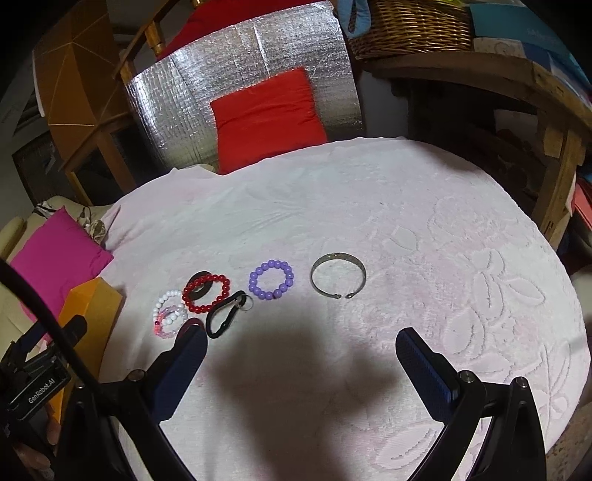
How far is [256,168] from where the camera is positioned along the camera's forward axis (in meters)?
0.580

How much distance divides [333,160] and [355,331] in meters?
0.423

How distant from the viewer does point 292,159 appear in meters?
0.566

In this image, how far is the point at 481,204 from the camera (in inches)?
10.75

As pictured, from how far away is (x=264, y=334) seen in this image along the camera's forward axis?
8.79 inches

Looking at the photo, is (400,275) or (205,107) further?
(205,107)

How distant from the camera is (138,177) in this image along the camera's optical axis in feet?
2.745

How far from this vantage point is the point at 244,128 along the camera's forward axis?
72.2 centimetres

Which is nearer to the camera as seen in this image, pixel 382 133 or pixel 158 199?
pixel 158 199

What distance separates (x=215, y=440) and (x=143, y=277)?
1.136ft

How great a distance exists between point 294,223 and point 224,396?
0.255 meters

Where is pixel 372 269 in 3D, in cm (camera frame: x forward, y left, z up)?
(24.9, -8.3, -1.0)

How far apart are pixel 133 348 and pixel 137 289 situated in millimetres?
140

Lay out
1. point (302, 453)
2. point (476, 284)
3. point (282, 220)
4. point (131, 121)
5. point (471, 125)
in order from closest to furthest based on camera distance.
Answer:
point (302, 453), point (476, 284), point (282, 220), point (471, 125), point (131, 121)

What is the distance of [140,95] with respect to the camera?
0.658m

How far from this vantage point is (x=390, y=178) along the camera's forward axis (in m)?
0.374

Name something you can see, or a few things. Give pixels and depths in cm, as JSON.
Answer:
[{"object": "pale pink textured cloth", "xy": [426, 229], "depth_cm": 26.9}]

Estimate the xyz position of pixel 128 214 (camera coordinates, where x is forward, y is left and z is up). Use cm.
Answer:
(59.3, 56.9, 15.4)
